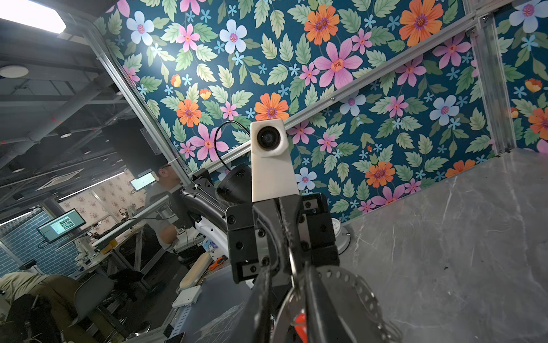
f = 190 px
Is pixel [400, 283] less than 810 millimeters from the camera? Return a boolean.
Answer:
True
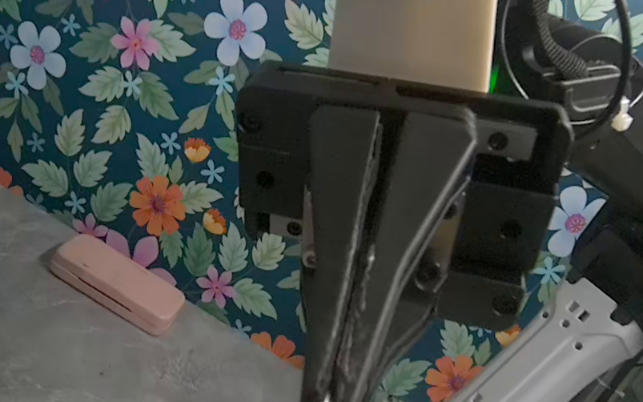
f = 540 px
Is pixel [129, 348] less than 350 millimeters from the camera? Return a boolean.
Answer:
False
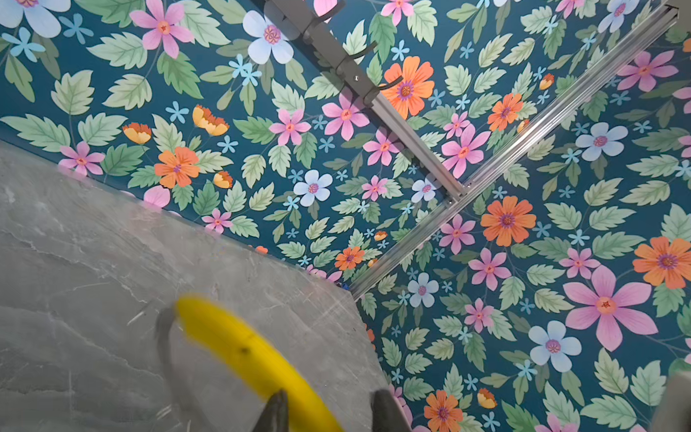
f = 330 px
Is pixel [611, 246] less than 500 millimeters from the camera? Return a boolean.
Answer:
False
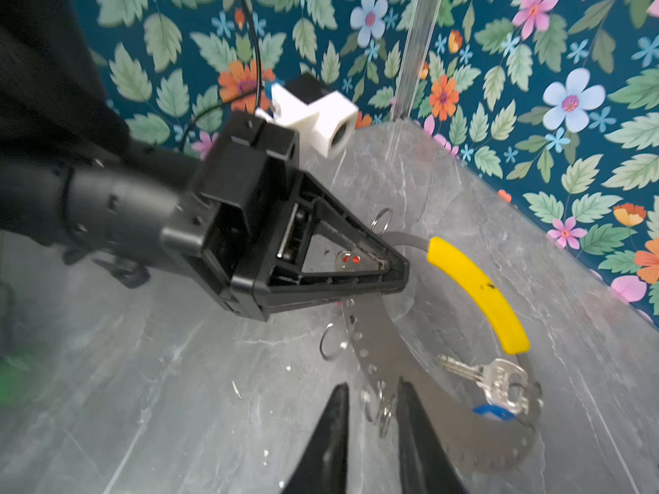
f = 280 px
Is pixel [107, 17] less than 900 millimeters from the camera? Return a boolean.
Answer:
True
